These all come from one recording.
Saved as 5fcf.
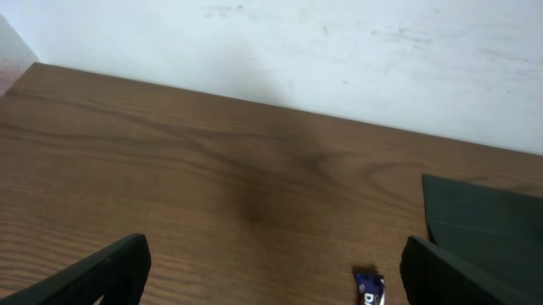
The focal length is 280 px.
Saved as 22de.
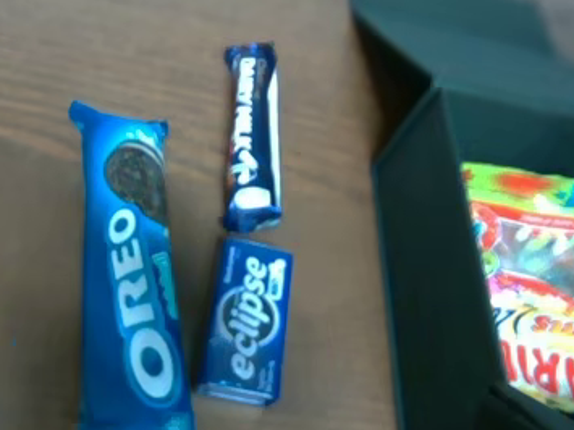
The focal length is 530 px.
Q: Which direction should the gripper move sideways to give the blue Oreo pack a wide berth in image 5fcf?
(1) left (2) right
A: 1
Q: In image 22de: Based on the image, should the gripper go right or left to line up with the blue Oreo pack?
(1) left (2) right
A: 1
